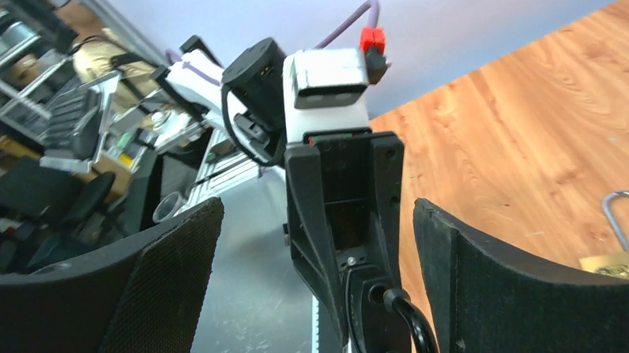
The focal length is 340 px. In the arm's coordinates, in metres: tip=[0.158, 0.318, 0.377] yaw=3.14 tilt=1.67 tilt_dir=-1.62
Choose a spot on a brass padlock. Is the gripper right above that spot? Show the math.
Brass padlock: at (623, 264)
Going straight down, the gripper lands at: (389, 284)
Offset right in the picture ≈ 0.177 m
Offset up in the picture ≈ 0.092 m
Picture right, in the arm's axes = (cos(yaw), sin(yaw)) = (cos(3.14), sin(3.14)) = (-1.000, 0.002)
Picture up, in the arm's axes = (-sin(yaw), cos(yaw)) = (-0.002, -1.000)
Move = offset right × picture right + offset up × picture up = 0.177 × (-1.000, 0.002) + 0.092 × (-0.002, -1.000) = (-0.177, -0.092) m
New position = tip + move = (0.158, 0.318) + (-0.177, -0.092) = (-0.019, 0.226) m
Distance to move = √((-0.177)² + (-0.092)²) = 0.199 m
Lined up (within 0.02 m)? 0.199 ≥ 0.02, so no
